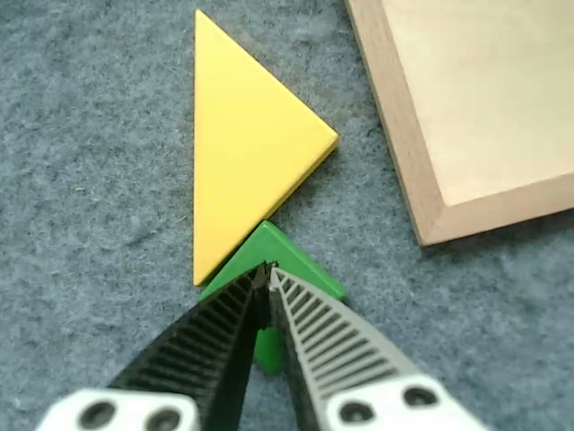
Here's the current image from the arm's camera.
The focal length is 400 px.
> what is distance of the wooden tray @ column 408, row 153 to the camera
13 cm
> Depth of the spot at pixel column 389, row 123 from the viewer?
13 cm
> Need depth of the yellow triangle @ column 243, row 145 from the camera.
14 cm
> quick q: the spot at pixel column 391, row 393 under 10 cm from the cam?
yep
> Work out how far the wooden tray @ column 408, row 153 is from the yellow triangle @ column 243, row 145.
5 cm
